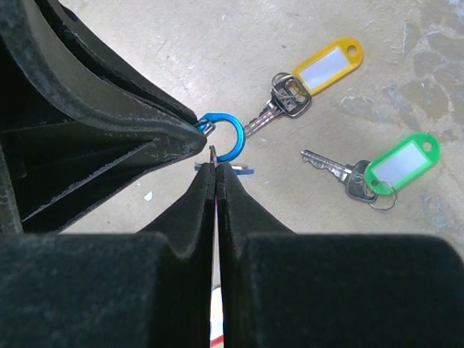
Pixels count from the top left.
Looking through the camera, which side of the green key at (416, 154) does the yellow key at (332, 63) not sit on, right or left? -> Right
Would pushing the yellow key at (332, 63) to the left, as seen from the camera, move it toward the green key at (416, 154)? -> No
